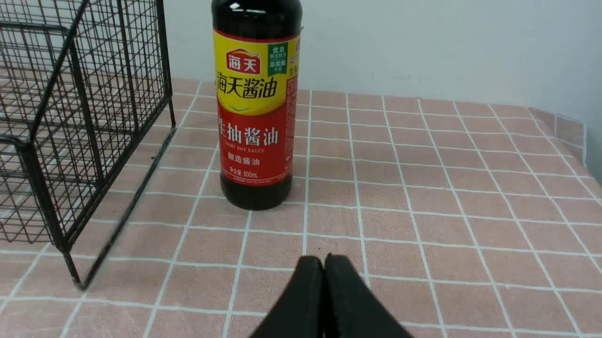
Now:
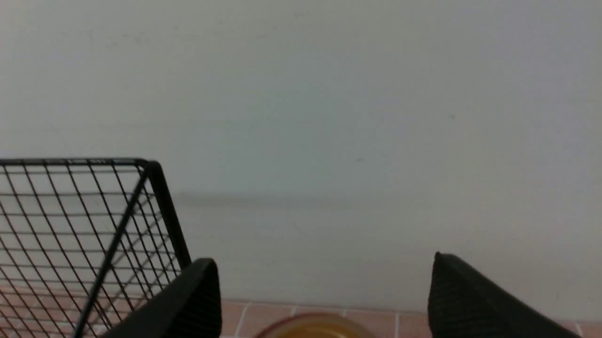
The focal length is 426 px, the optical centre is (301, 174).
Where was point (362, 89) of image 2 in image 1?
out of view
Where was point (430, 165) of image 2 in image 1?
out of view
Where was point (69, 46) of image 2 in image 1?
out of view
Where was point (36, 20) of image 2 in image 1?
out of view
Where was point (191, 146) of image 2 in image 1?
out of view
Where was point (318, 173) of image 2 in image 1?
out of view
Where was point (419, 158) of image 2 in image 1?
out of view
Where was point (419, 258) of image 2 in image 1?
hidden
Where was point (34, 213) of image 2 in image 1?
out of view
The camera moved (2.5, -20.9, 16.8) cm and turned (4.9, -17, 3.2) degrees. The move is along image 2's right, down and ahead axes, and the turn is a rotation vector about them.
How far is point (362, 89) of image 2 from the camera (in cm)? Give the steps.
Match in image 1: out of view, so can't triangulate
Estimated depth: about 29.3 cm
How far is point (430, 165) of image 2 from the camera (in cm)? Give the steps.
Match in image 1: out of view, so can't triangulate
Estimated depth: about 31.6 cm
